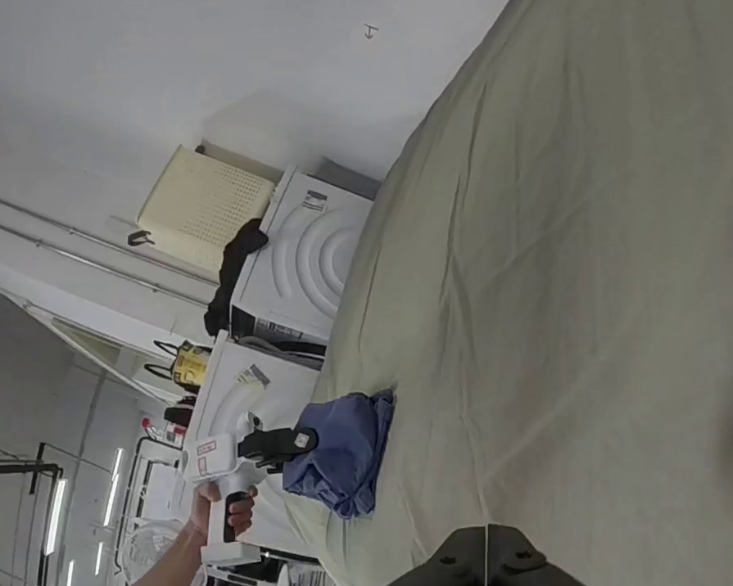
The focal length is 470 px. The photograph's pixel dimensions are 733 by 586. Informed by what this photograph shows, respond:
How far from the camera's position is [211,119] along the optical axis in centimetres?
174.6

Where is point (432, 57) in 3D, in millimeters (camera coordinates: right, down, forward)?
(153, -666, 1208)

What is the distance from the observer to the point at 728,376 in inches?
5.39

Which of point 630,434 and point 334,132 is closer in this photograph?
point 630,434

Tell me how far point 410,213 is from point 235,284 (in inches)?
31.25

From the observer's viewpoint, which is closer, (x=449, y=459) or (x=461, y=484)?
(x=461, y=484)

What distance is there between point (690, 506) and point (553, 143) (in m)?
0.318

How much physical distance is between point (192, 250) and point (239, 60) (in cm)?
73.2

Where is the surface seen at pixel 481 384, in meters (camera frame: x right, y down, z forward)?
(0.088, 0.070, 0.345)

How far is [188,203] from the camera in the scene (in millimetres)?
1749

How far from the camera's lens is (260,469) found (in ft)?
2.240

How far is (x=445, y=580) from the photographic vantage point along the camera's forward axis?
7.9cm

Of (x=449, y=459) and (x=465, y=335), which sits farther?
(x=465, y=335)

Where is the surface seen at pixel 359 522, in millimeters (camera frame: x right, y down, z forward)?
(-20, 289, 549)

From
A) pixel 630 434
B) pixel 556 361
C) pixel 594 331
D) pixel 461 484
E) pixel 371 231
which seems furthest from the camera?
pixel 371 231

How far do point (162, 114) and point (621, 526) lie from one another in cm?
207.5

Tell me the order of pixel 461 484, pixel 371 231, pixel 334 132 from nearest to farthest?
pixel 461 484 → pixel 371 231 → pixel 334 132

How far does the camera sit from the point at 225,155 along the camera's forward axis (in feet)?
6.355

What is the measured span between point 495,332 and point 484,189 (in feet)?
0.691

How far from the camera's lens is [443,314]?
478 mm

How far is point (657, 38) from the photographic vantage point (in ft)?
0.837

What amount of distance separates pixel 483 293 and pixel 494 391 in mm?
107

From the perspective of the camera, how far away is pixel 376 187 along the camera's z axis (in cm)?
183.4
